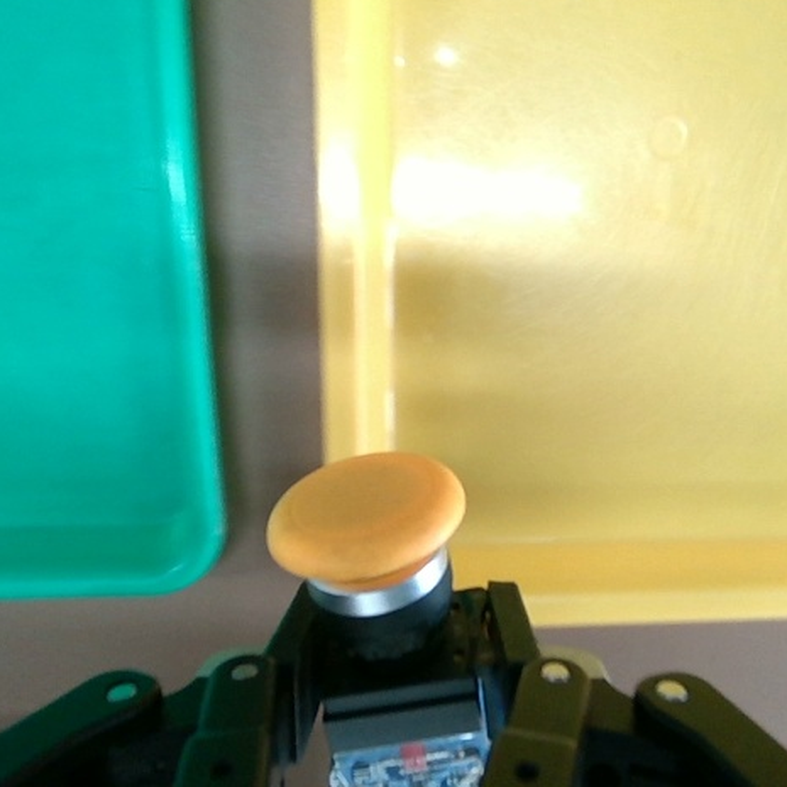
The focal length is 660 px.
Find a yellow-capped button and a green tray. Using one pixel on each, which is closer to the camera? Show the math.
Yellow-capped button: at (369, 517), depth ≈ 13.1 cm
Green tray: at (68, 473), depth ≈ 26.9 cm
Depths: 13.1 < 26.9
Closer: yellow-capped button
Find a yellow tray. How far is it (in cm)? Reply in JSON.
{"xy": [659, 227], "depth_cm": 26.4}
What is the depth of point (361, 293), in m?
0.246
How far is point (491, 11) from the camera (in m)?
0.242
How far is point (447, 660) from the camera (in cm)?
13.8
